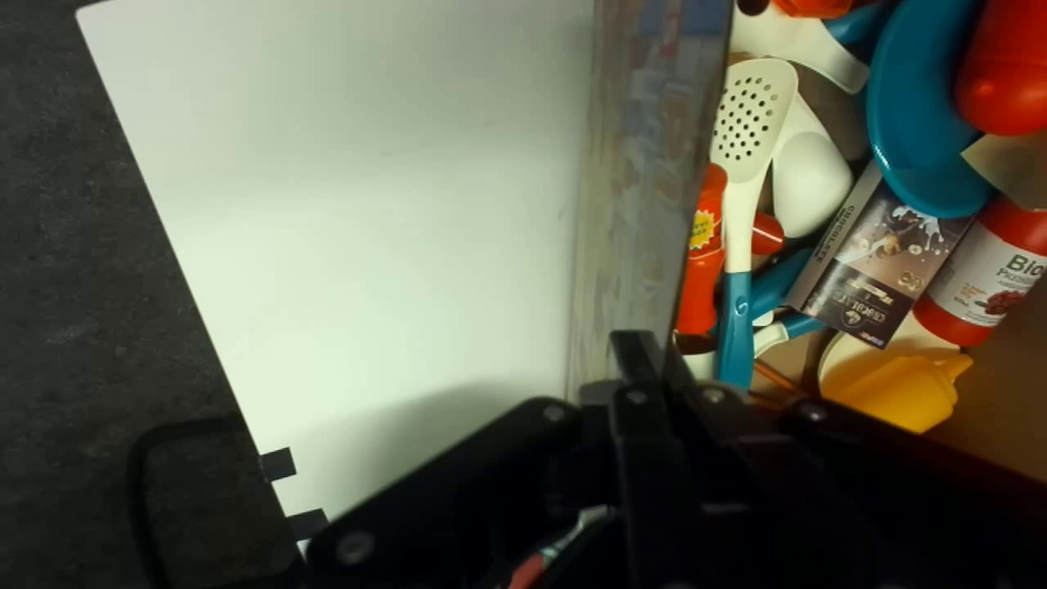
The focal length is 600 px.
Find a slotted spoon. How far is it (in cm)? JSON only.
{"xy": [761, 78], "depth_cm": 26.1}
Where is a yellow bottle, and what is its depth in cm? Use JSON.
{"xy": [903, 393], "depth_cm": 28.5}
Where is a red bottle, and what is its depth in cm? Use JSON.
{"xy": [994, 267], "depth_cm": 25.8}
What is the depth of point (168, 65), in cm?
29.2
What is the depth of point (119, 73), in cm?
29.2
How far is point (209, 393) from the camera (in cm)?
114.4
